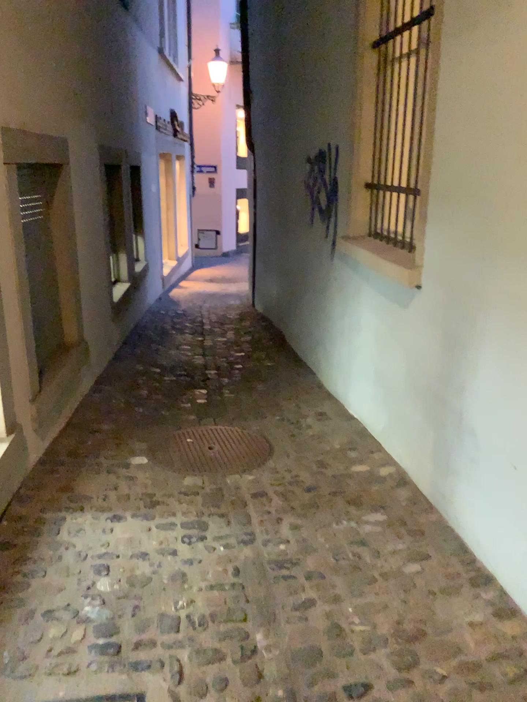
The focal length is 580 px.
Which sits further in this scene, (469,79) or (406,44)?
(406,44)

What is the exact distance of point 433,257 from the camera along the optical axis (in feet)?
8.36

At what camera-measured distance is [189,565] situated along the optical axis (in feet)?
7.31

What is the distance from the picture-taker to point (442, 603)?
1983 millimetres

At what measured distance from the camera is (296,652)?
1795 mm

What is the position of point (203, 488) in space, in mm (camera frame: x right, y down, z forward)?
(-289, 708, 2852)

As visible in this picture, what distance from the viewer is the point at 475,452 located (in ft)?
7.29

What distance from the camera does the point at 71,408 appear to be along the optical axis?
361 cm

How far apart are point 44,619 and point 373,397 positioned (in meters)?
2.11

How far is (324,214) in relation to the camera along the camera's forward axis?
4453 millimetres

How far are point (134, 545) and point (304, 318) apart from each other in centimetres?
298

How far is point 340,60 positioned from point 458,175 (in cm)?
210

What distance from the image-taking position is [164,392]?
427 cm

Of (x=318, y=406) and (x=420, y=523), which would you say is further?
(x=318, y=406)

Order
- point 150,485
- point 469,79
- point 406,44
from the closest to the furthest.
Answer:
point 469,79 → point 150,485 → point 406,44

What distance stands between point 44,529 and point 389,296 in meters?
2.04

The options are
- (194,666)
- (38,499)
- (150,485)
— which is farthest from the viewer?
(150,485)

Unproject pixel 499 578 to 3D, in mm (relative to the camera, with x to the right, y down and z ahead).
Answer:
(833, 827, 2051)

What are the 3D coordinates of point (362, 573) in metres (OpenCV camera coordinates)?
(0.37, 0.86, 2.17)

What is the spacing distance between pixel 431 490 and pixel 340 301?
68.1 inches

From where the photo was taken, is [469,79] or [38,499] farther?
[38,499]

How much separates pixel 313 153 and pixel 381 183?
1.12 meters

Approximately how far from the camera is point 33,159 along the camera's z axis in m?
2.91
